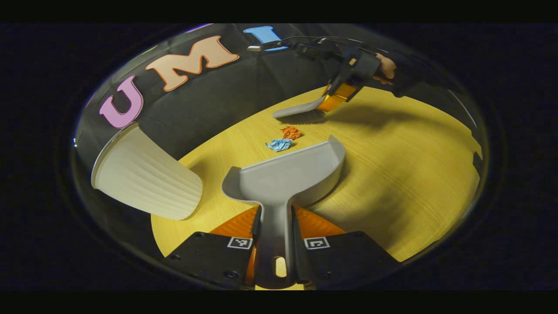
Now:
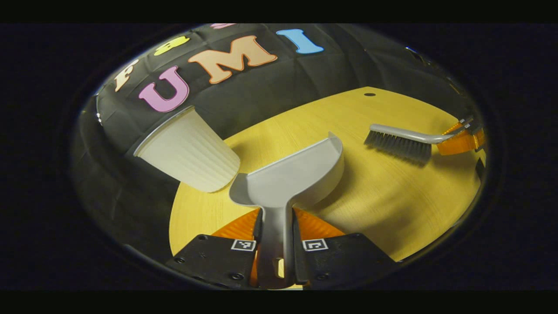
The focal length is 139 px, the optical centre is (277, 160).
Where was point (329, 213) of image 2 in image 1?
hidden
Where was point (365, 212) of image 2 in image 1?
hidden
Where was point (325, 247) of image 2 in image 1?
on the gripper
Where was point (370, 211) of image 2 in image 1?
hidden
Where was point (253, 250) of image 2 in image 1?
on the gripper
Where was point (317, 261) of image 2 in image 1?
on the gripper
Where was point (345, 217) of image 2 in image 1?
hidden
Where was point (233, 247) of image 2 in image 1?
on the gripper
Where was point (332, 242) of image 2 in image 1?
on the gripper
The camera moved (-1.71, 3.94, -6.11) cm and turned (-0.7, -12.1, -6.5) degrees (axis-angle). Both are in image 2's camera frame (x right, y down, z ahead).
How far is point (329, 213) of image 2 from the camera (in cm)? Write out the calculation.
Same point in image 1: hidden, so can't triangulate
Estimated depth ~ 19.1 cm
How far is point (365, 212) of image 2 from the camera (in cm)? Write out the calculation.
Same point in image 1: hidden, so can't triangulate
Estimated depth ~ 16.3 cm
